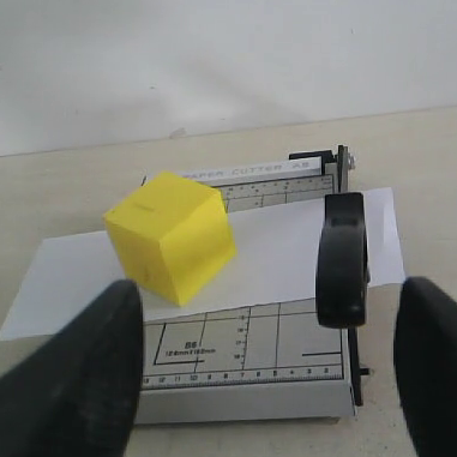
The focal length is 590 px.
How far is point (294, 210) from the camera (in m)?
0.47
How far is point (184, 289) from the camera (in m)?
0.41
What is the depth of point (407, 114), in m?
0.64
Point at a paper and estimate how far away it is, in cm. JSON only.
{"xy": [271, 270], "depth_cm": 42.2}
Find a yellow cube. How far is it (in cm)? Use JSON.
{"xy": [170, 234], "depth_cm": 38.3}
